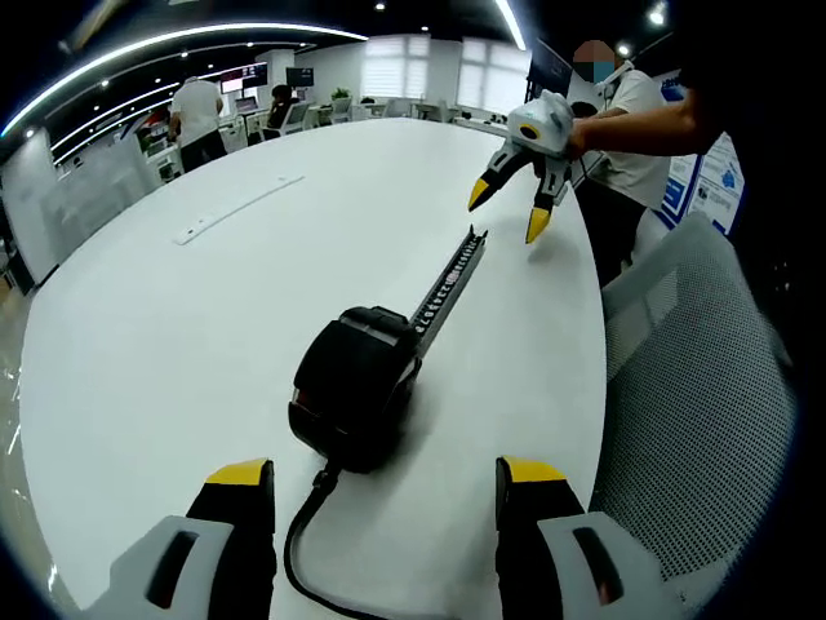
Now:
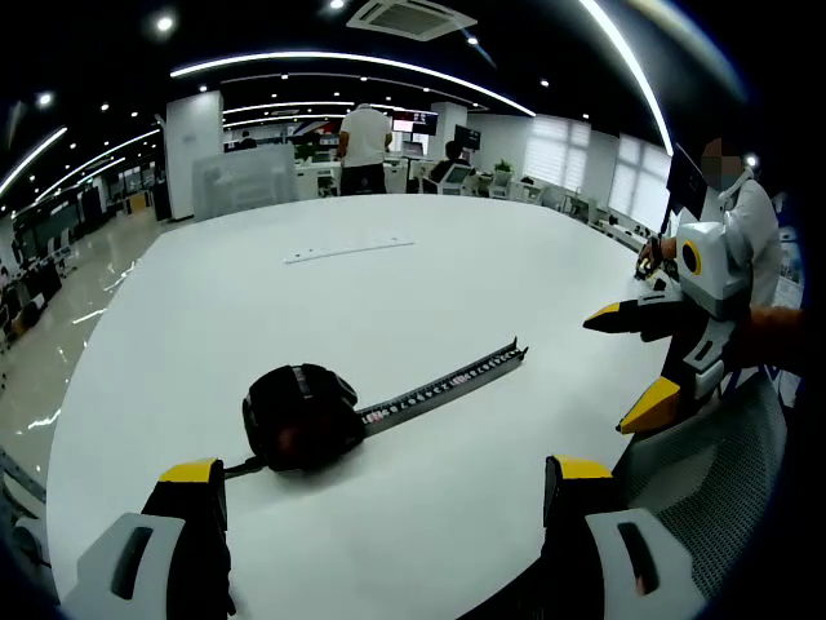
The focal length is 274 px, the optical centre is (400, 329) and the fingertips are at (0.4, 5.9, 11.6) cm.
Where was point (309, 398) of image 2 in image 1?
[396, 343]
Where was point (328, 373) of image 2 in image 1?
[376, 311]
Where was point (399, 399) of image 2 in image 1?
[415, 317]
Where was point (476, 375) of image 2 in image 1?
[462, 268]
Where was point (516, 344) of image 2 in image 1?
[473, 231]
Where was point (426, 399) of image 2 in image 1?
[440, 306]
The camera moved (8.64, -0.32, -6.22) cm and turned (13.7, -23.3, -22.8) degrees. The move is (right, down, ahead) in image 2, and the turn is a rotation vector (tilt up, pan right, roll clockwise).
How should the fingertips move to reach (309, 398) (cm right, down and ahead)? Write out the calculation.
Match in image 1: (396, 343)
Lens distortion: small
Without the rotation = (396, 343) rotated by (-13.7, 23.3, 22.8) degrees = (493, 435)
Parallax in x = 493 − 309 = 184 px
Pixels from centre = 493 − 400 = 93 px
Depth = (focal length × move right − pixels from centre × move ahead) ÷ parallax = (274 × 8.64 − 93 × (-6.22)) ÷ 184 = (2367.36 − (-578.46)) ÷ 184 = 2945.82 ÷ 184 = 16.0 cm
Right of the camera ≈ -5.6 cm
Down from the camera ≈ 4.3 cm
From the fingertips = (right, down, depth) − fingertips = (-5.6, 4.3, 16.0) − (0.4, 5.9, 11.6) = (-6.0, -1.6, 4.4) cm
Would the fingertips close on that exact spot? no
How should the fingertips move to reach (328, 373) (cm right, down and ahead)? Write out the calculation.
Match in image 1: (376, 311)
Lens distortion: small
Without the rotation = (376, 311) rotated by (-13.7, 23.3, 22.8) degrees = (484, 392)
Parallax in x = 484 − 328 = 156 px
Pixels from centre = 484 − 400 = 84 px
Depth = (focal length × move right − pixels from centre × move ahead) ÷ parallax = (274 × 8.64 − 84 × (-6.22)) ÷ 156 = (2367.36 − (-522.48)) ÷ 156 = 2889.84 ÷ 156 = 18.5 cm
Right of the camera ≈ -5.0 cm
Down from the camera ≈ 3.1 cm
From the fingertips = (right, down, depth) − fingertips = (-5.0, 3.1, 18.5) − (0.4, 5.9, 11.6) = (-5.4, -2.8, 6.9) cm
Would the fingertips close on that exact spot? no
